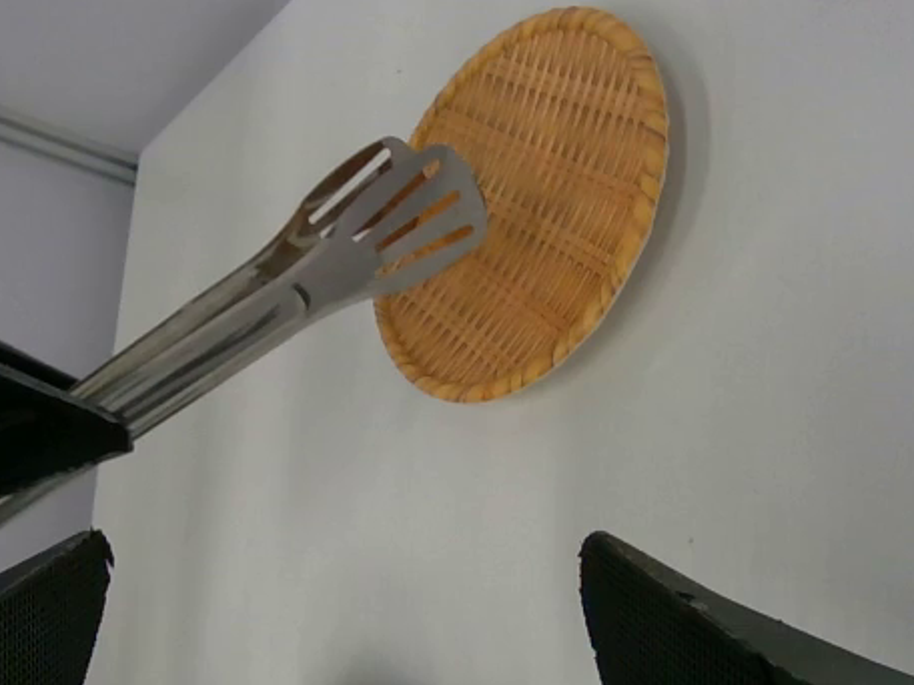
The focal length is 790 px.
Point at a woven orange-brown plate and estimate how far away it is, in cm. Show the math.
Position in the image: (552, 111)
Endpoints: (486, 399), (568, 9)
Apparent size = √((568 − 486)² + (399 − 9)²) = 399 px
Physical size ≈ 17.2 cm
Depth = focal length × physical size / apparent size = 790 × 17.2 / 399 = 34.1 cm
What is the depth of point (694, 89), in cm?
30.4
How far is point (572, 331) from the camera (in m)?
0.30
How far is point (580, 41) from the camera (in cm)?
33.1
